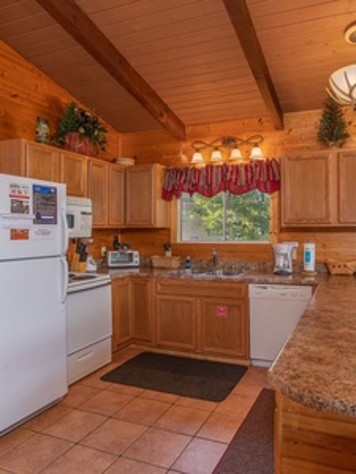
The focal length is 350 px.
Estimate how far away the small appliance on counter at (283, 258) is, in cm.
372.7
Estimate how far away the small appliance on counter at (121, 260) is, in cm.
415.6
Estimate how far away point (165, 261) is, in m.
4.258
